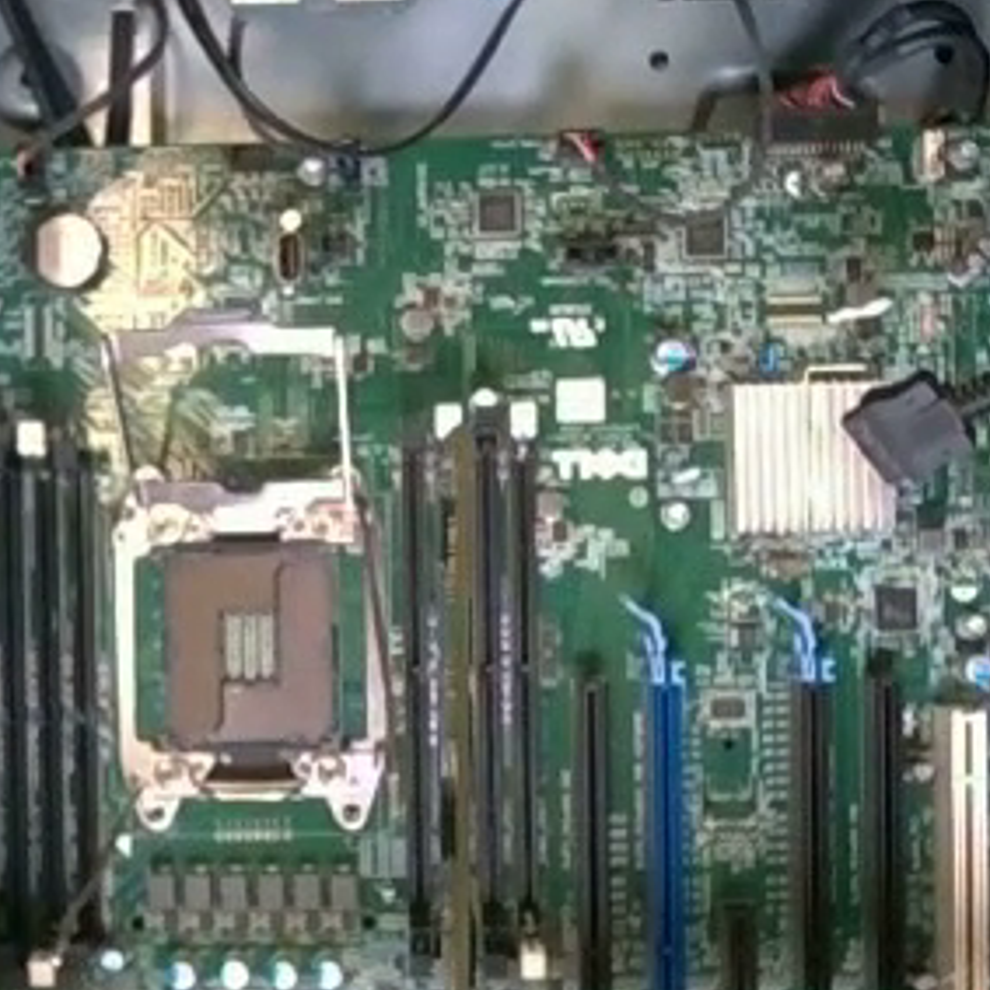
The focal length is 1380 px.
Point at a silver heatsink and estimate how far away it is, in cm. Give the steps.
Pixel: (799, 477)
Endpoints: (813, 383), (813, 533)
Size in pixels = 533 - 383 = 150 px
Physical size ≈ 4.2 cm
Depth = focal length * physical size / size in pixels = 1380 * 4.2 / 150 = 38.6 cm
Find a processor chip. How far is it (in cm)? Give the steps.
Pixel: (246, 606)
Endpoints: (251, 543), (251, 753)
Size in pixels = 753 - 543 = 210 px
Physical size ≈ 6.0 cm
Depth = focal length * physical size / size in pixels = 1380 * 6.0 / 210 = 39.4 cm
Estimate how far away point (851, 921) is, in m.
0.393
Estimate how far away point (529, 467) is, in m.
0.392
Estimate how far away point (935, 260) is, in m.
0.389
